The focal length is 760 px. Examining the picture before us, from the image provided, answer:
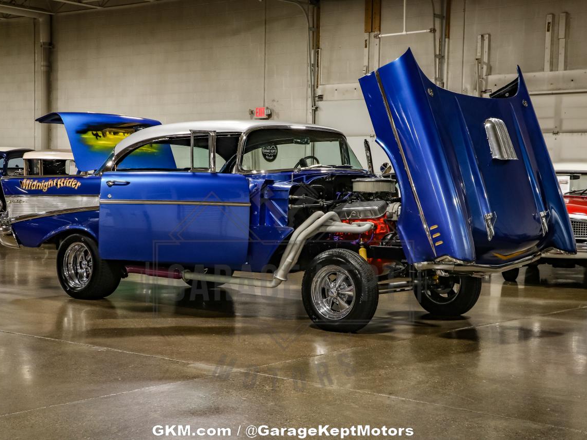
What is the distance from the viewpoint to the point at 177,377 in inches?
191

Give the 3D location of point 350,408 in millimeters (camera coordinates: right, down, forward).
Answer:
(315, 1047, 4192)

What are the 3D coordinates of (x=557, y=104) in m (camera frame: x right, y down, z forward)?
(5.39, -2.35, 15.51)

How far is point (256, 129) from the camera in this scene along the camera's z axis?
24.4 feet

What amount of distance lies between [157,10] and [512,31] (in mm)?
10038

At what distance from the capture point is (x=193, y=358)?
5448 millimetres

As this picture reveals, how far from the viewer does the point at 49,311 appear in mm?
7357

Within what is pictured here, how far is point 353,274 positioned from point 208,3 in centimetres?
1545

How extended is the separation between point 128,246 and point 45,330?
4.13 feet

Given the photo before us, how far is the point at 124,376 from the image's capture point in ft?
16.0

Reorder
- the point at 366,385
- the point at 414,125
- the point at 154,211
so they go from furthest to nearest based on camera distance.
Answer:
the point at 154,211
the point at 414,125
the point at 366,385

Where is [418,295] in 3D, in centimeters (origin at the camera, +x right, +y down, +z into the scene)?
(124, 75, 750)

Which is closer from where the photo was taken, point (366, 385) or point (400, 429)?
point (400, 429)

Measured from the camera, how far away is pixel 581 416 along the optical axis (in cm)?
418

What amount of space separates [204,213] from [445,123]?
2.33 meters

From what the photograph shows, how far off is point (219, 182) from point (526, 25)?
11138 millimetres

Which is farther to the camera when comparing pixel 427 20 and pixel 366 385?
pixel 427 20

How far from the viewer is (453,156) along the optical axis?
605 cm

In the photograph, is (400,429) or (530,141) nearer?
(400,429)

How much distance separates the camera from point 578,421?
161 inches

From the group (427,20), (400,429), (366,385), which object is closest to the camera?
(400,429)

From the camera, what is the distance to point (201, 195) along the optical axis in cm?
696

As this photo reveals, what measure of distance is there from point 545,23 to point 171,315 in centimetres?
1151
